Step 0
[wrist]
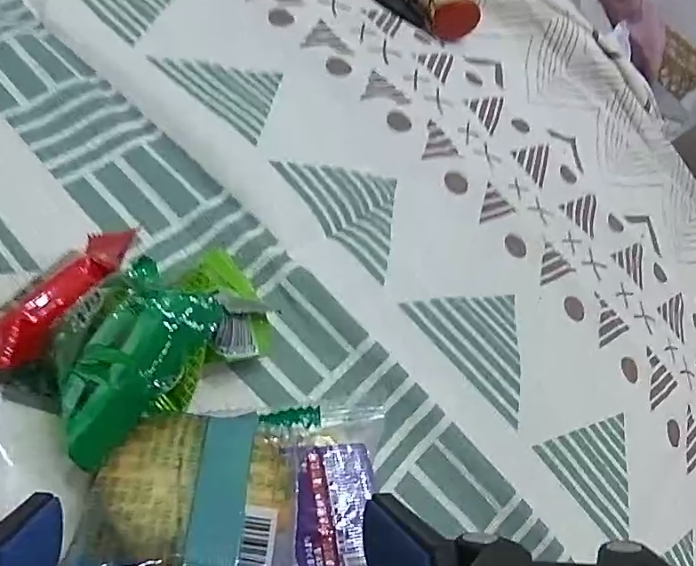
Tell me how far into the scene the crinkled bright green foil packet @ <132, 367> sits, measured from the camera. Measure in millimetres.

The camera is 150 millimetres from the crinkled bright green foil packet @ <132, 367>.

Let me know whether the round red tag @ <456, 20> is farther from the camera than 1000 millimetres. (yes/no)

no

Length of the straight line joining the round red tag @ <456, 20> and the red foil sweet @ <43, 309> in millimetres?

The distance is about 393 millimetres.

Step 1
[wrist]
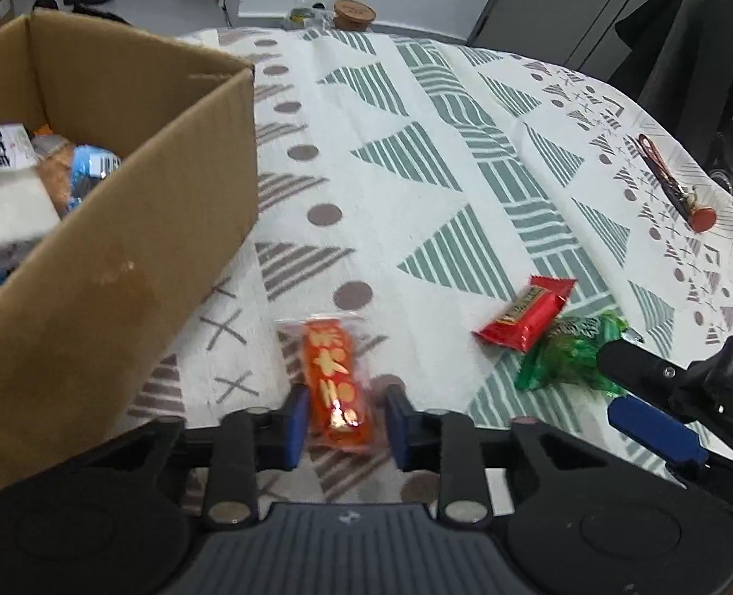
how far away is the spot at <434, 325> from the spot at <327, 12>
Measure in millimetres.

Best guess: 1178 millimetres.

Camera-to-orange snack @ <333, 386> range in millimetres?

Its depth is about 147 millimetres.

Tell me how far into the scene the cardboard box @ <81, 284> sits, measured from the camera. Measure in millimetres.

Somewhere near 79 millimetres.

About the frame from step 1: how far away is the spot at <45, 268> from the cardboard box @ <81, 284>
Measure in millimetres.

Straight line: 14 millimetres.

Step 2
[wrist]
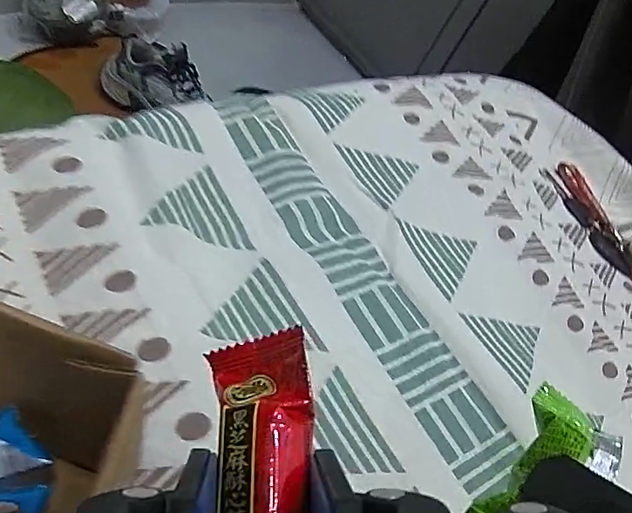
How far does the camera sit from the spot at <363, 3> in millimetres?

Estimated at 1533 millimetres.

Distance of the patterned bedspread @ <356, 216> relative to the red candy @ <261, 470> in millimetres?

My estimate is 343 millimetres.

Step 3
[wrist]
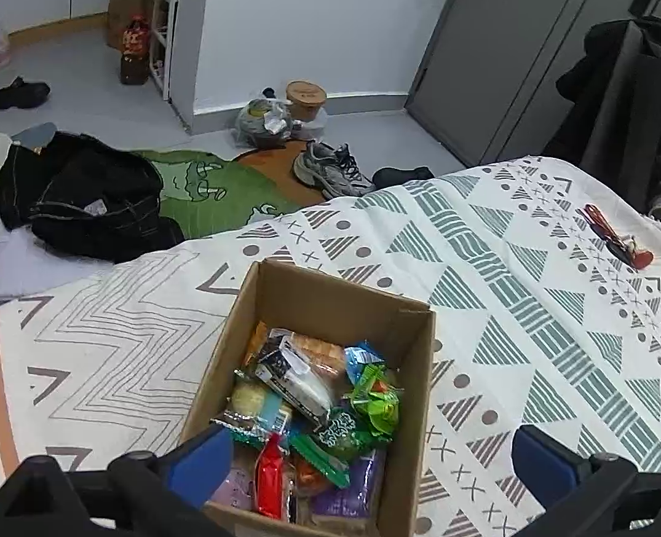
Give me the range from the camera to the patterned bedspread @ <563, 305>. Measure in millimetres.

It's about 540 millimetres away.

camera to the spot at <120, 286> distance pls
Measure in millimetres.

414 millimetres or so.

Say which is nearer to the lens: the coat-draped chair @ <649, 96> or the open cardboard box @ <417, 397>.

The closer one is the open cardboard box.

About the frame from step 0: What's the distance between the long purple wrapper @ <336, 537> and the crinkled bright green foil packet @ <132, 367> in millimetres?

It comes to 73 millimetres.

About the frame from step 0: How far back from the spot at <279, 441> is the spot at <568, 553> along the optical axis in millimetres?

Around 74 millimetres, I think.

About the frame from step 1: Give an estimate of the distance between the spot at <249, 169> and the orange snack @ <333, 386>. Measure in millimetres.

Approximately 86 millimetres.

